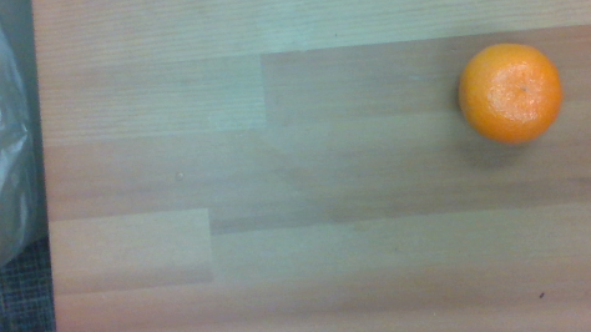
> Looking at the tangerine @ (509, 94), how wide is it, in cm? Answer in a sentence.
The width across the tangerine @ (509, 94) works out to 5.1 centimetres.
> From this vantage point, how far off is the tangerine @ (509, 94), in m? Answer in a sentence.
The range from the camera to the tangerine @ (509, 94) is 0.375 metres.
